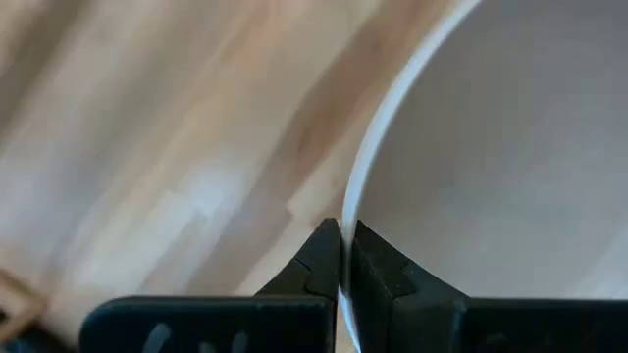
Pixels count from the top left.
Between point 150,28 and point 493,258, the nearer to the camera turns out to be point 493,258.
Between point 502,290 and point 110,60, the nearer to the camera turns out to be point 502,290.
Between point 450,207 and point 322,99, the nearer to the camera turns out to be point 450,207.
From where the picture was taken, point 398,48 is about 253 millimeters away.
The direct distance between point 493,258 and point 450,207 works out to 36 millimeters.
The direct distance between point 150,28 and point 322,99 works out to 145 millimeters.
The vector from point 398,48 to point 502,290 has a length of 191 millimeters.
